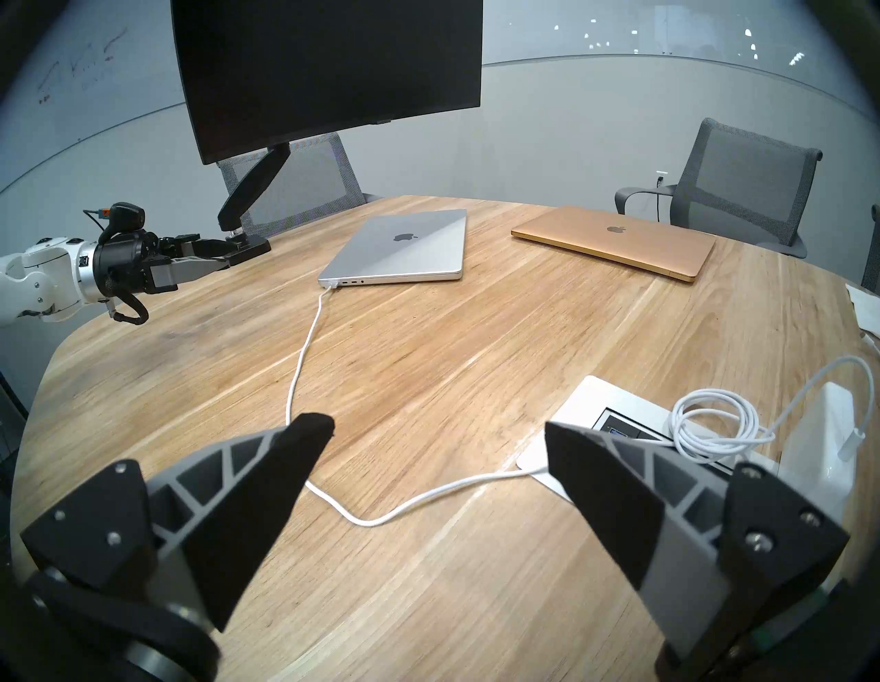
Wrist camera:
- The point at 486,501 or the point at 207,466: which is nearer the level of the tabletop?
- the point at 486,501
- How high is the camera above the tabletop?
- 8.8 inches
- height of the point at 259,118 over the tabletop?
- 9.8 inches
